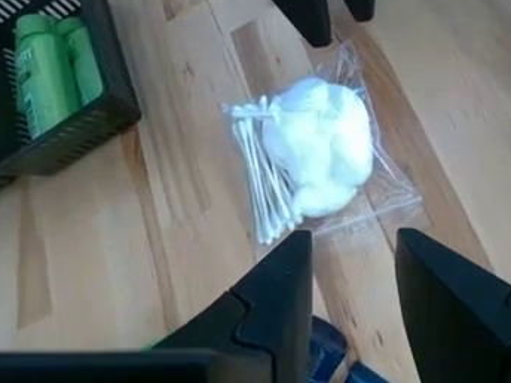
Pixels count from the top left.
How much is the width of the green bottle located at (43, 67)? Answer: 1.4 inches.
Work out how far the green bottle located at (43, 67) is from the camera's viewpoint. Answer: 12.7 inches.
